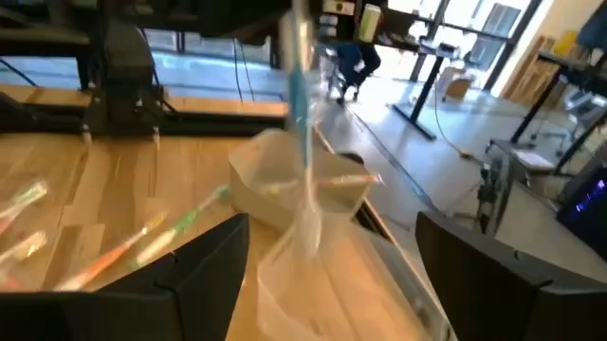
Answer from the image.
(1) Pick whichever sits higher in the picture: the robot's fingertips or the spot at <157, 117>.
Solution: the spot at <157, 117>
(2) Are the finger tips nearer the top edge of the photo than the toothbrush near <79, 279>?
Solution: yes
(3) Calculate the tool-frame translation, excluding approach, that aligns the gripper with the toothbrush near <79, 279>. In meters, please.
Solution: left by 0.251, then down by 0.163
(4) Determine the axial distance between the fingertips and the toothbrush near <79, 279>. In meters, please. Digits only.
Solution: 0.159
